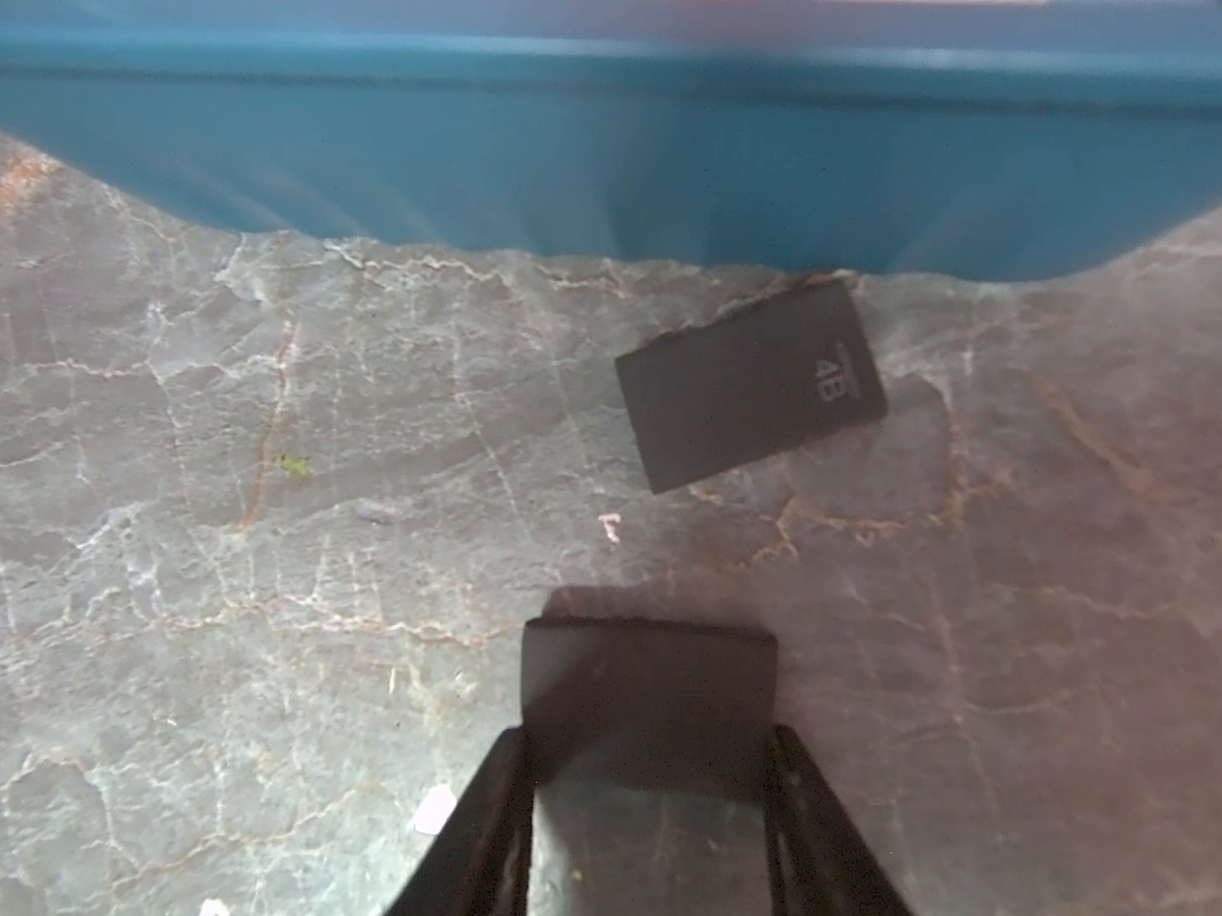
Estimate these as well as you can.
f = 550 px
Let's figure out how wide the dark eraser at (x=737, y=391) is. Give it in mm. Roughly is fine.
24 millimeters
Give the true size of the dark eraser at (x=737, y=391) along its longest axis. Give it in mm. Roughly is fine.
44 millimeters
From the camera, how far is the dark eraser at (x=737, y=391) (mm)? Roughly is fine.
98 millimeters
